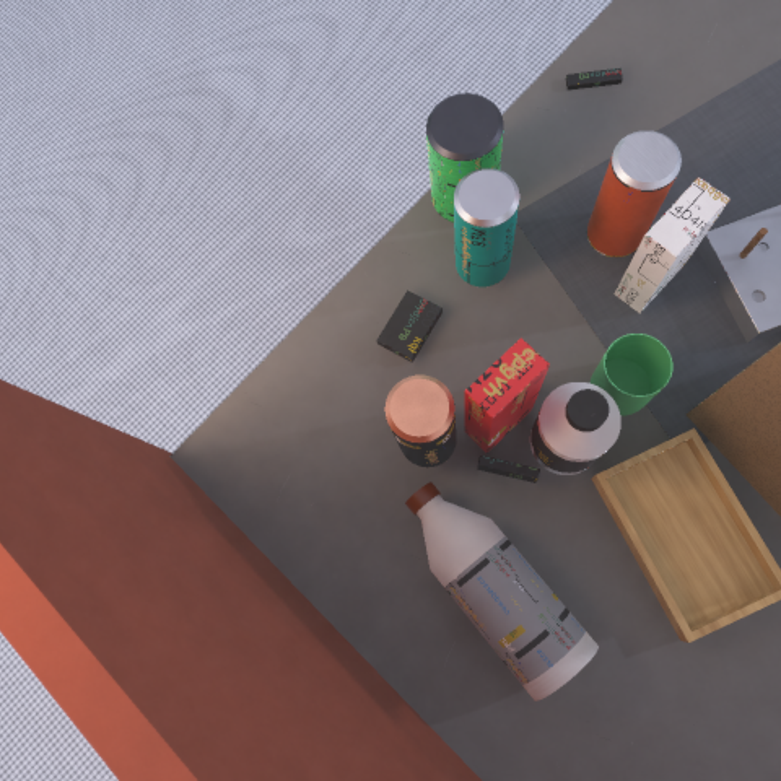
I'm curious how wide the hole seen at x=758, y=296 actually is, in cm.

1.2

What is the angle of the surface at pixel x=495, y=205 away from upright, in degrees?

90

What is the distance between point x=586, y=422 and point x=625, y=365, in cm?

16.0

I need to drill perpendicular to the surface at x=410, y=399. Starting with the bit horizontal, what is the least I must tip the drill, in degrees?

90

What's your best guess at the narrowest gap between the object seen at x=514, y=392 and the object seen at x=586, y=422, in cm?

0.9

